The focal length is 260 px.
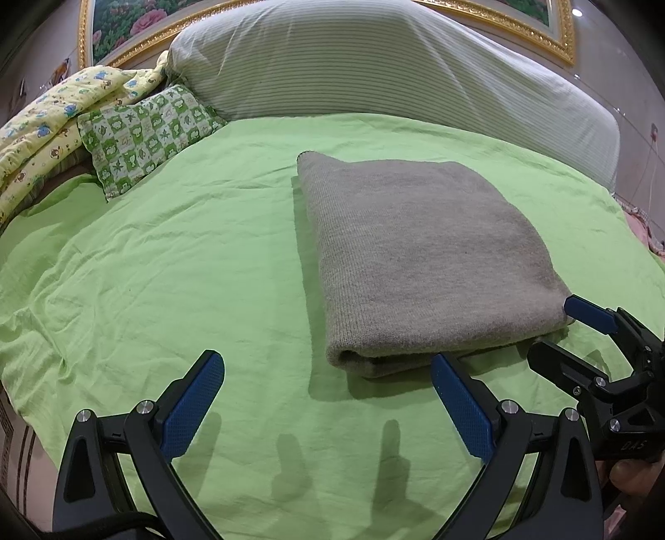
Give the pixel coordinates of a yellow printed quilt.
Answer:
[54,121]

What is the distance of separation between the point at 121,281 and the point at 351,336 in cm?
26.5

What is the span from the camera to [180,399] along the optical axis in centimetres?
7.1

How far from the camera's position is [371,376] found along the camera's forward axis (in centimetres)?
15.8

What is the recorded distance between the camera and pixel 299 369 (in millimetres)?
169

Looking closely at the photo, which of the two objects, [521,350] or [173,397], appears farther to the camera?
[521,350]

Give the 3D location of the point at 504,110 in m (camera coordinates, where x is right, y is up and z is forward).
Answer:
(0.443, 0.419, 0.427)

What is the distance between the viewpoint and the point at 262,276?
23.3 centimetres

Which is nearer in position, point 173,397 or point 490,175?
point 173,397

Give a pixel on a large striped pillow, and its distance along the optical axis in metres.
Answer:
[374,70], 0.428 metres

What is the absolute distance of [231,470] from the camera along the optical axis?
115 mm

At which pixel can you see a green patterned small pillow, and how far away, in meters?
(145, 133), 0.413 meters

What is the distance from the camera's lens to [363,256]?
0.177 meters

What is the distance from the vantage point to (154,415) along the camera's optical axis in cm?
6.0

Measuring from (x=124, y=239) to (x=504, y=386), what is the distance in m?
0.466

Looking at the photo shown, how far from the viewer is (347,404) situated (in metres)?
0.152

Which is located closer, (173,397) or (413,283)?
(173,397)

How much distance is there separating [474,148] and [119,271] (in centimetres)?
69.8

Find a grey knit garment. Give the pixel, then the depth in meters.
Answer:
[420,258], 0.180 meters

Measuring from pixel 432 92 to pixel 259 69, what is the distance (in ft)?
1.378

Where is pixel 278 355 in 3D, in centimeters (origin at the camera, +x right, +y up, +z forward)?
(-3.6, -5.7, 17.7)

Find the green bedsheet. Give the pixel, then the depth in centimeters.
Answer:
(166,270), 23.6 centimeters
